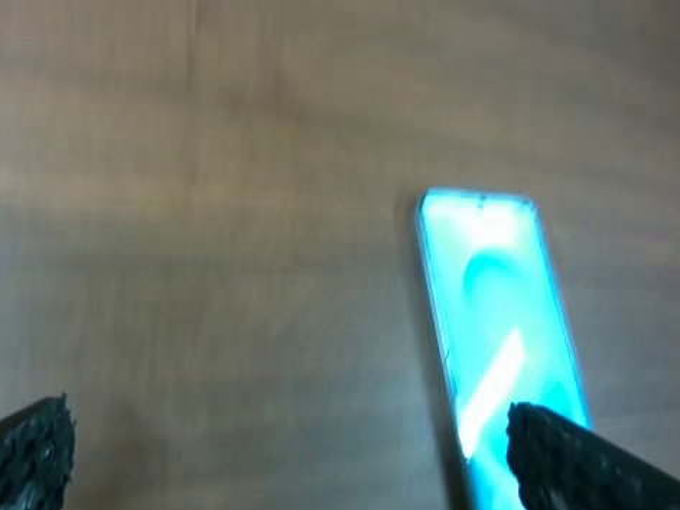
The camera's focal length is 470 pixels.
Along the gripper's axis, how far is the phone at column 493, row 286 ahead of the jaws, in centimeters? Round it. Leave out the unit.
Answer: 11
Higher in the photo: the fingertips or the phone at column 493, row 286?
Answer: the phone at column 493, row 286
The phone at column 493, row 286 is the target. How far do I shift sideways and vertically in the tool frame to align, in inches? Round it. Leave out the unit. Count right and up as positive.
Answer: (+3, -1)
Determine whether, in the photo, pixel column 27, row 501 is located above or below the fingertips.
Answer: below
